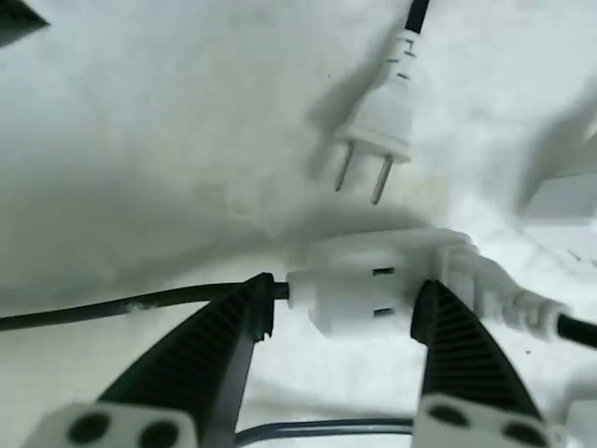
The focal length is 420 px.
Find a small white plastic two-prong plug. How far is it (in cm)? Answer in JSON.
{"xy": [376, 130], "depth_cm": 13.1}
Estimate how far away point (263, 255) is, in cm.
13.8
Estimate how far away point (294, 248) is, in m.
0.139
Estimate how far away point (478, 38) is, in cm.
13.9
